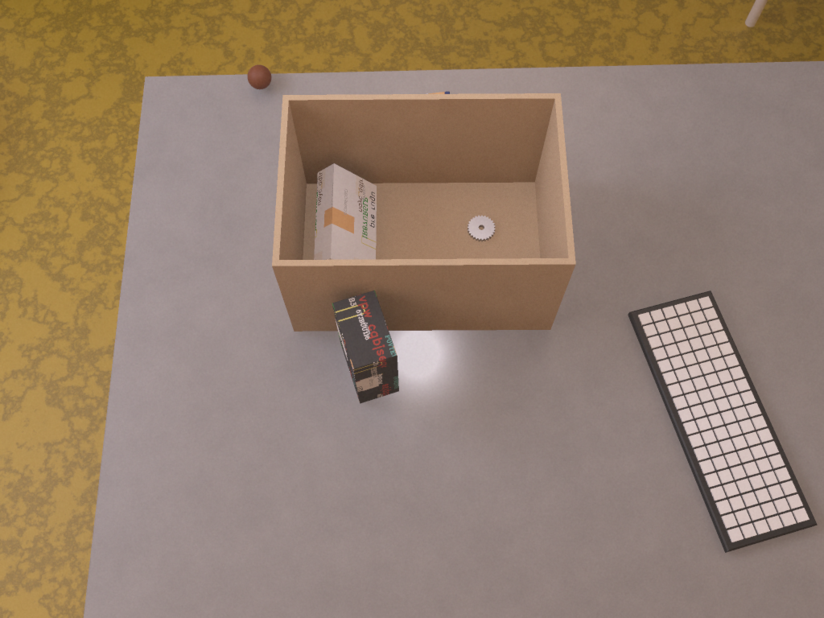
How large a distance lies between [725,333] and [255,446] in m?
0.697

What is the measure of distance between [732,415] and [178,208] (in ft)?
2.908

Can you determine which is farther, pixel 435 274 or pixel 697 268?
pixel 697 268

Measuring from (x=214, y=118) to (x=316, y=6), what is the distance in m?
1.135

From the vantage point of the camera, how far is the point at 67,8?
2449mm

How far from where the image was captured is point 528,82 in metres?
1.476

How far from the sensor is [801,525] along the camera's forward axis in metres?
1.173

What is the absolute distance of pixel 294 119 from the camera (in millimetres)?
1237

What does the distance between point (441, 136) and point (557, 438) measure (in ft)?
1.526

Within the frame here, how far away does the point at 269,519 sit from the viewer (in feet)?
3.908

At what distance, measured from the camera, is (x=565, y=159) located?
115.8cm

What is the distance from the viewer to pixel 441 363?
127.9 centimetres

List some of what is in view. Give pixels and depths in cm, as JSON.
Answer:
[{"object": "gear", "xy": [479, 232], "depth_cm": 135.2}]

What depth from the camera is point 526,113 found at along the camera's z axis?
1228mm

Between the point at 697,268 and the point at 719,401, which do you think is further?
the point at 697,268

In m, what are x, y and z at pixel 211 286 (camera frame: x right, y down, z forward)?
(-0.304, -0.033, 1.328)

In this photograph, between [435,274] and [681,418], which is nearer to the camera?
[435,274]

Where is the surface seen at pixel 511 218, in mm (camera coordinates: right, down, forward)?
(155, -141, 1370)
